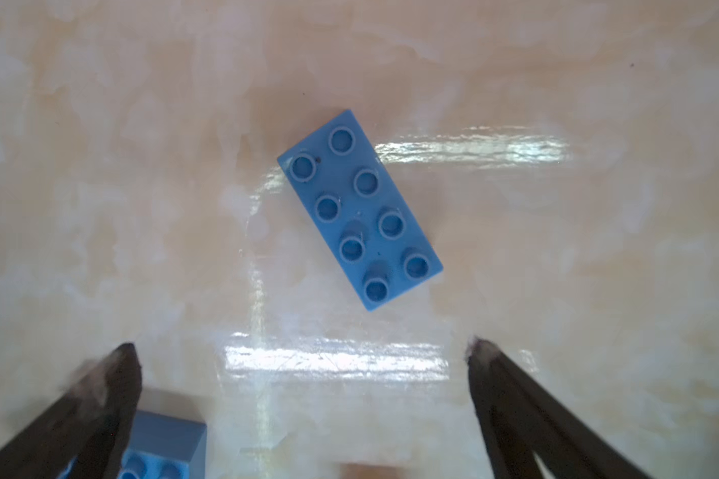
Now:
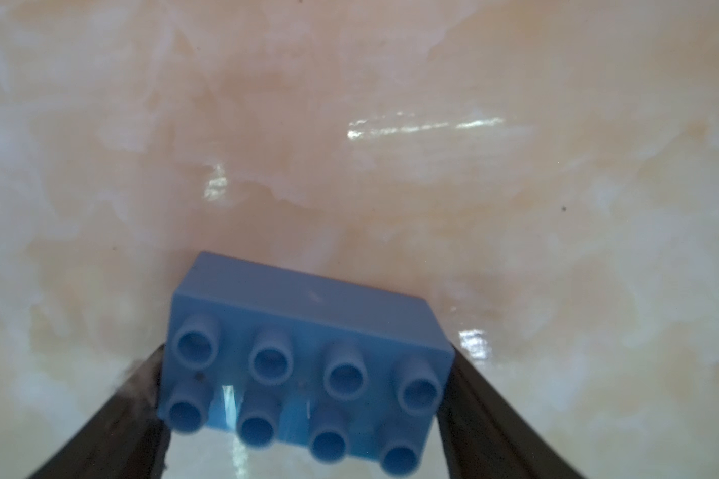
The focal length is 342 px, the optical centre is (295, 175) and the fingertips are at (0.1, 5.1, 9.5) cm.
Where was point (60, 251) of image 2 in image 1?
[267, 95]
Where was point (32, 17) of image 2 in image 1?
out of view
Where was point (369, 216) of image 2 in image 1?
[484, 70]
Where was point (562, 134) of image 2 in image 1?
[630, 8]
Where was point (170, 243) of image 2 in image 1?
[342, 90]
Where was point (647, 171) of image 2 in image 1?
[697, 36]
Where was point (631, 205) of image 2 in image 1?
[686, 63]
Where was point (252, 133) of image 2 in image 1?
[405, 11]
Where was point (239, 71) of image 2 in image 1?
out of view
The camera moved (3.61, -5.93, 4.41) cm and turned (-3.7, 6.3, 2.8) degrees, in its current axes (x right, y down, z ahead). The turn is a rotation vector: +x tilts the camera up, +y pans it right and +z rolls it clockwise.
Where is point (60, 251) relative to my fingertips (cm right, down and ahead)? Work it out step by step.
In image 1: (267, 95)
Lens distortion: small
With the camera's turn undone = (267, 95) rotated by (3.7, -6.3, -2.8) degrees = (223, 72)
Shift in y = 72 - 251 = -179 px
Pixels from centre = 72 - 175 = -103 px
Depth = (focal length * move down - pixels from centre * move ahead) / shift = (342 * (-5.93) - (-103) * 4.41) / (-179) = (-2028.06 - (-454.23)) / (-179) = -1573.83 / (-179) = 8.8 cm
Right of the camera ≈ -6.1 cm
Down from the camera ≈ 1.8 cm
From the fingertips = (right, down, depth) - fingertips = (-6.1, 1.8, 8.8) - (0.1, 5.1, 9.5) = (-6.2, -3.3, -0.7) cm
Would the fingertips close on that exact spot? no
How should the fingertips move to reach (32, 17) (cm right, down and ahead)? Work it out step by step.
In image 1: out of view, so can't triangulate
Estimated depth ≈ 8.3 cm
Right of the camera ≈ -6.4 cm
Down from the camera ≈ -3.6 cm
From the fingertips = (right, down, depth) - fingertips = (-6.4, -3.6, 8.3) - (0.1, 5.1, 9.5) = (-6.5, -8.7, -1.2) cm
Would the fingertips close on that exact spot? no
